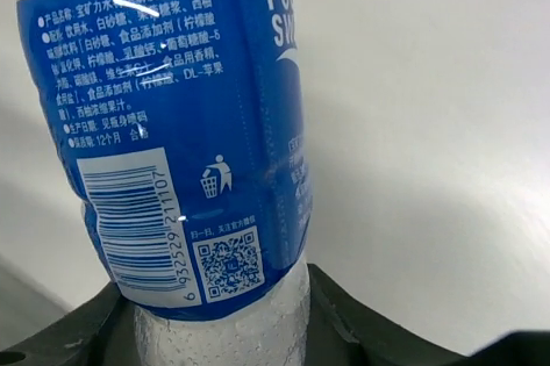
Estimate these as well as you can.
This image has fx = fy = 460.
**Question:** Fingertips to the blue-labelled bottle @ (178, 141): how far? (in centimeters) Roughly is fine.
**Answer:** About 7 centimeters.

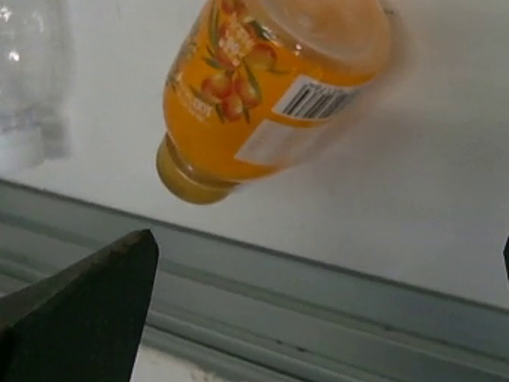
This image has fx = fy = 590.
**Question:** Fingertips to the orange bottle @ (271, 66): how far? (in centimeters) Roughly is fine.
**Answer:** About 6 centimeters.

